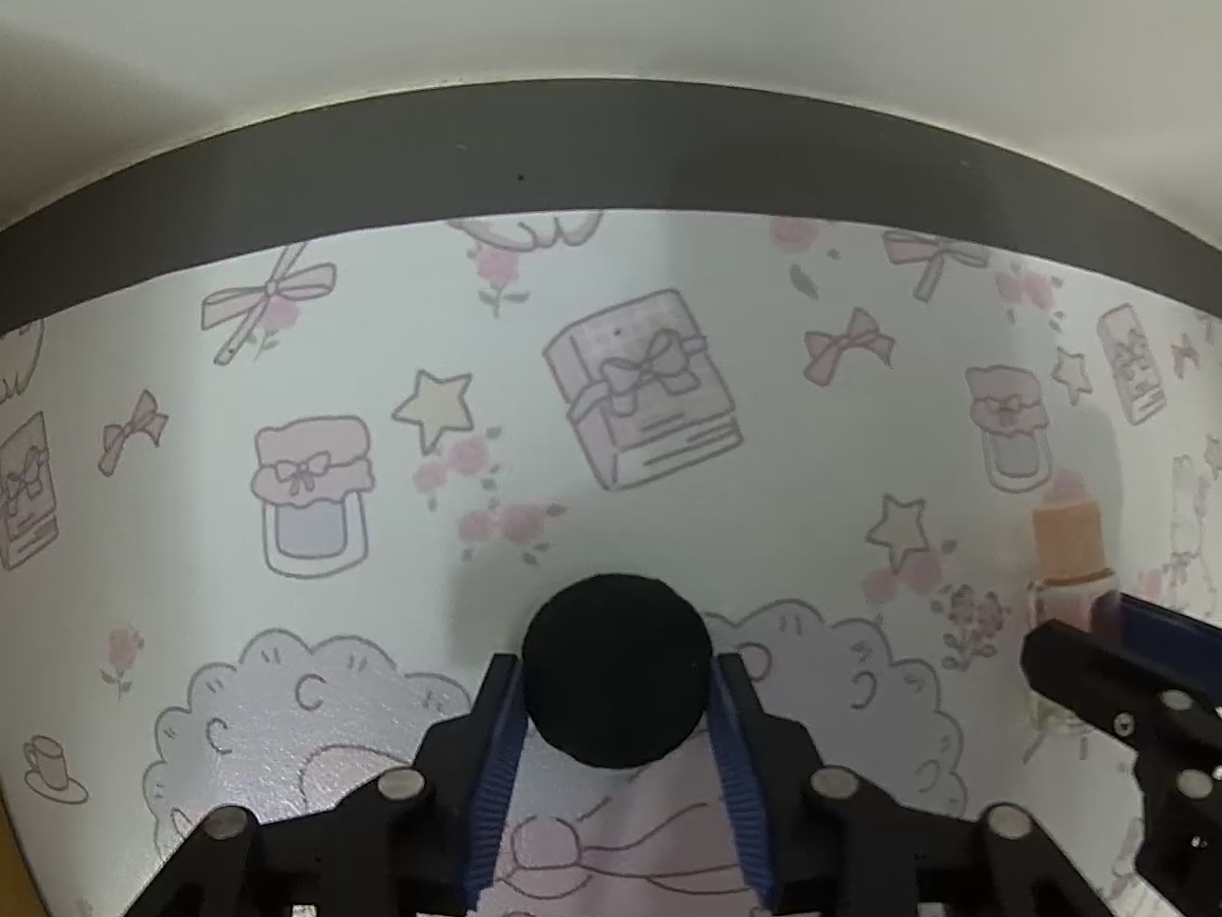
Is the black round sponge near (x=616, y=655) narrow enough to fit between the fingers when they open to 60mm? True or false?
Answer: True.
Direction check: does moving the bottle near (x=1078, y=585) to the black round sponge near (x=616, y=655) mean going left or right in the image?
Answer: left
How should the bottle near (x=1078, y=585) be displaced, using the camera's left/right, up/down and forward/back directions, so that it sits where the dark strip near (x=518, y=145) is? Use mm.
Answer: left 142, then up 114, then forward 17
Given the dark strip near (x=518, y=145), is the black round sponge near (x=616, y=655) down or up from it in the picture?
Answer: down
